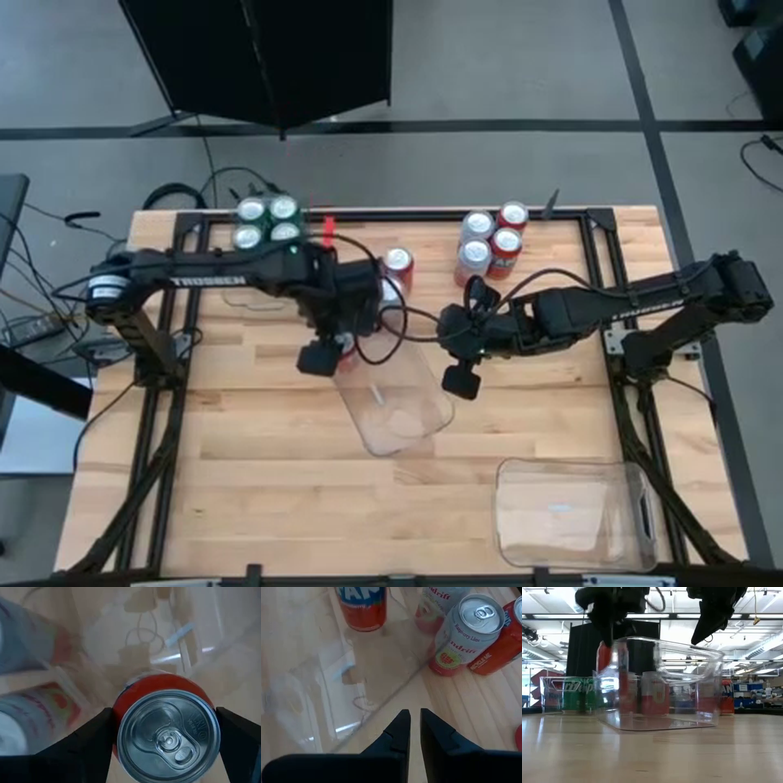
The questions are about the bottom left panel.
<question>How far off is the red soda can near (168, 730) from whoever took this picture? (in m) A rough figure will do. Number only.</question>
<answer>0.09</answer>
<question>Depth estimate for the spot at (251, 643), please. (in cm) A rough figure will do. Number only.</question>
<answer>24</answer>
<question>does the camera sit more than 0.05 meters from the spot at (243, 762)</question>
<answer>Yes</answer>
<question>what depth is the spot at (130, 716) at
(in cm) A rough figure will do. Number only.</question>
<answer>9</answer>
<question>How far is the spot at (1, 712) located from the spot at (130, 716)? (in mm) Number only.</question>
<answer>110</answer>
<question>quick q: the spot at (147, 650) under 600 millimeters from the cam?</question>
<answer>Yes</answer>
